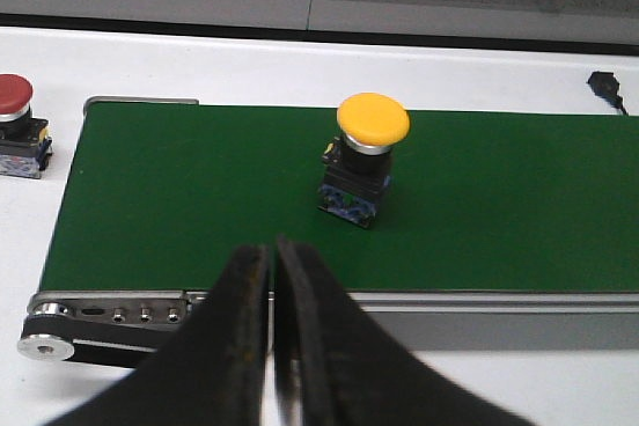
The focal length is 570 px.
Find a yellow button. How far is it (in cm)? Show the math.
Position in the image: (373, 118)
Edges: (337, 119), (409, 119)
Apparent span = 409 - 337 = 72 px
Real span ≈ 3.8 cm
Distance from the camera = focal length * real span / apparent span = 570 * 3.8 / 72 = 30.1 cm
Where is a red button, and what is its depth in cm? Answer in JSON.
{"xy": [5, 94], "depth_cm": 39.0}
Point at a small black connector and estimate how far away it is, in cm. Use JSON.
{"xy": [604, 83], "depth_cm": 55.3}
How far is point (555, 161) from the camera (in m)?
0.39
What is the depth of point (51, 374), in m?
0.33
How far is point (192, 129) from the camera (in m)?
0.39
